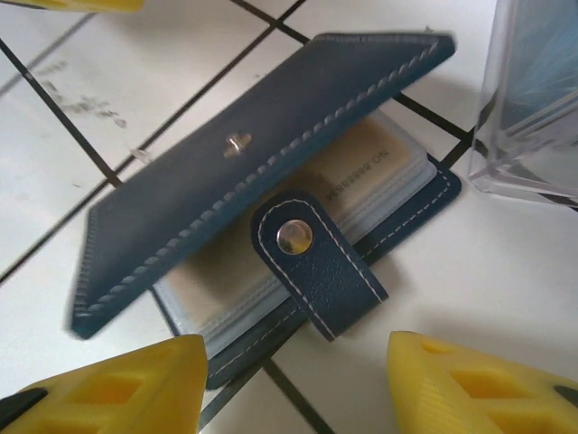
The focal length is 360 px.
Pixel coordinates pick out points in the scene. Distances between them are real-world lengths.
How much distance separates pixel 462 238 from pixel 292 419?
7.5 cm

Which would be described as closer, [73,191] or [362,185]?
[362,185]

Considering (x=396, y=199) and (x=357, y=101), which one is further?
(x=396, y=199)

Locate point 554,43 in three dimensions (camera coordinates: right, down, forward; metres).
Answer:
(0.075, -0.050, 0.100)

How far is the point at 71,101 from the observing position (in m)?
0.17

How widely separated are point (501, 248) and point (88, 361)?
14.2cm

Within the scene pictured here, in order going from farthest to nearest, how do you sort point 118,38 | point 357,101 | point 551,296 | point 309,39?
point 118,38, point 309,39, point 551,296, point 357,101

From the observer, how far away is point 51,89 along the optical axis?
0.597ft

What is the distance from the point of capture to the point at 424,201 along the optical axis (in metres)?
0.11

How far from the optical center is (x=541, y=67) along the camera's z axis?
4.03 inches

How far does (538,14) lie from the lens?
11.3 centimetres

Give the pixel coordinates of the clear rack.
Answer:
(532, 108)

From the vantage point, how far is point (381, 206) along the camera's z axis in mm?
112

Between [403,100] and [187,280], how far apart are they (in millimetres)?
100

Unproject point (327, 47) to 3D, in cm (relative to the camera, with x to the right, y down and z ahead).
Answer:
(1.3, -5.7, 11.7)

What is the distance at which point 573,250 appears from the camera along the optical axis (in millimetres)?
103

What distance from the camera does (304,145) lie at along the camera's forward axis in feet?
0.25

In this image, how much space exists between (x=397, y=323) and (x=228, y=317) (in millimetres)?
51
